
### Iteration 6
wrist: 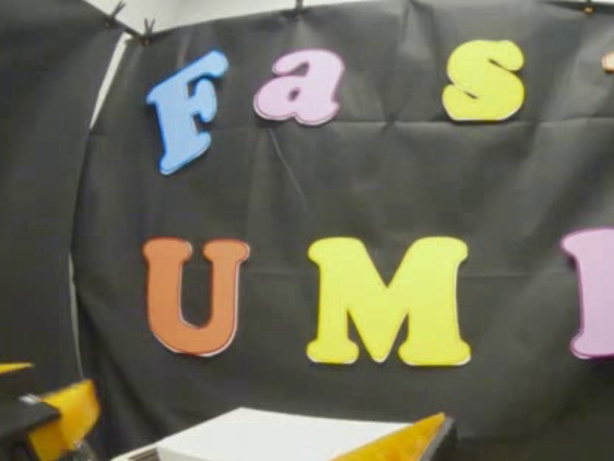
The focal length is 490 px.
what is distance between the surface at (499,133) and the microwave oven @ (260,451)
My estimate is 871 millimeters.


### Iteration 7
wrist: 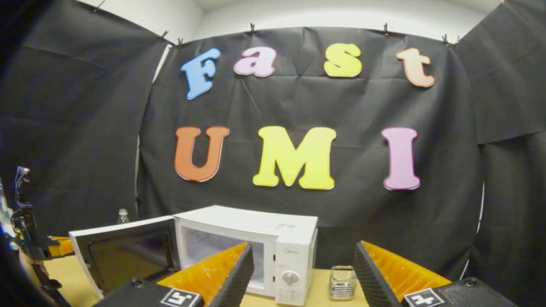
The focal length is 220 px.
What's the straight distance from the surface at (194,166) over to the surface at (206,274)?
It comes to 927 millimeters.

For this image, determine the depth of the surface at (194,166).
Estimated at 964 millimeters.

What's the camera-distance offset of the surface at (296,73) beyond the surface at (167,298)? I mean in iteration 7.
937 millimeters farther.

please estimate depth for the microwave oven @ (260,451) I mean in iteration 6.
721 millimeters or so.


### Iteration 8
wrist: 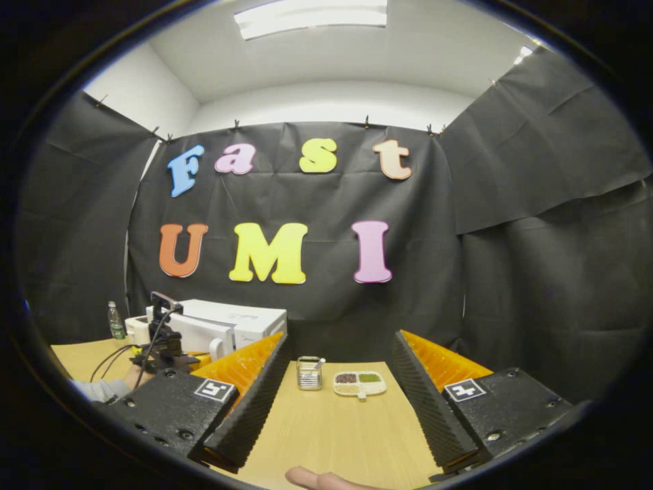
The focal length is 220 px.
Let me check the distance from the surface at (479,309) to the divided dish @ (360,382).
roughly 560 millimeters

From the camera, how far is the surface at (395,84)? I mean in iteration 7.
840 millimeters.

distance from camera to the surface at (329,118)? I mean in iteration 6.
I'd estimate 1119 millimeters.

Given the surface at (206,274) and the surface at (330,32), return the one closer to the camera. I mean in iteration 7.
the surface at (206,274)

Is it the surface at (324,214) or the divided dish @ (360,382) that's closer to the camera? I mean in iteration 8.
It looks like the divided dish @ (360,382) is nearer.

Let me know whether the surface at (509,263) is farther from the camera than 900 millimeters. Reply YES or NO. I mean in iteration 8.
NO

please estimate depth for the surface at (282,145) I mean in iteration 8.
Depth: 1080 millimeters.

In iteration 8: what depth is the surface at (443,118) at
Approximately 1242 millimeters.

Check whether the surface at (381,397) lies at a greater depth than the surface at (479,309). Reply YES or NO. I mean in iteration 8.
NO

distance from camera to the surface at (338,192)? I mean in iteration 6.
About 1074 millimeters from the camera.

